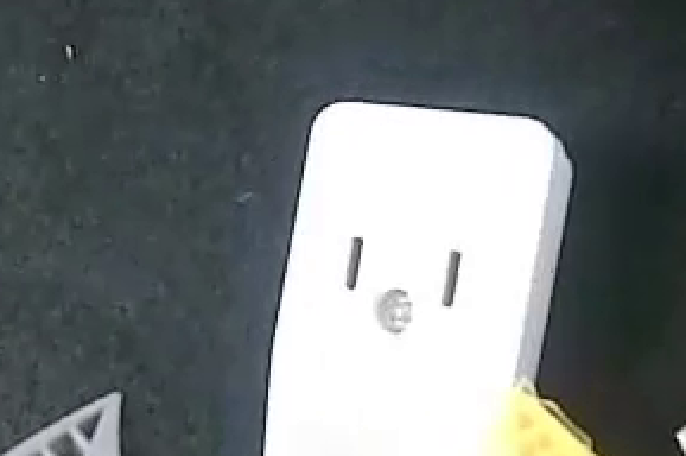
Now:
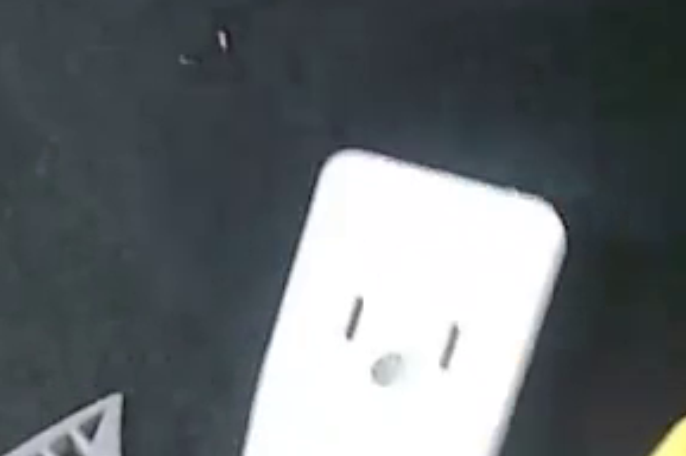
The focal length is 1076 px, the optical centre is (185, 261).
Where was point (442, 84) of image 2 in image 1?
[262, 35]
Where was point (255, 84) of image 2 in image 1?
[109, 88]
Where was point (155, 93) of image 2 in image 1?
[32, 123]
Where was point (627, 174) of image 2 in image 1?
[441, 58]
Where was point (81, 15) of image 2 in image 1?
out of view
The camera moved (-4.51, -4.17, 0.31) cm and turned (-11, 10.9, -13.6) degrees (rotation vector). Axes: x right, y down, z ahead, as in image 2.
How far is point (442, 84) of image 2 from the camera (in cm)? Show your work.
Same point in image 1: (262, 35)
Lens distortion: small
With the camera's turn undone = (262, 35) rotated by (11, -10.9, 13.6) degrees = (136, -189)
Disparity in x = 136 - 442 = -306 px
Pixels from centre = 136 - 185 = -49 px
Depth = (focal length × move right - pixels from centre × move ahead) / disparity = (1076 × (-4.51) - (-49) × 0.31) / (-306) = (-4852.76 - (-15.19)) / (-306) = -4837.57 / (-306) = 15.8 cm
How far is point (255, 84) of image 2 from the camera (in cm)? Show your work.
Same point in image 1: (109, 88)
Lens distortion: small
With the camera's turn undone = (109, 88) rotated by (11, -10.9, 13.6) degrees = (-38, -181)
Disparity in x = -38 - 255 = -293 px
Pixels from centre = -38 - 185 = -223 px
Depth = (focal length × move right - pixels from centre × move ahead) / disparity = (1076 × (-4.51) - (-223) × 0.31) / (-293) = (-4852.76 - (-69.13)) / (-293) = -4783.63 / (-293) = 16.3 cm
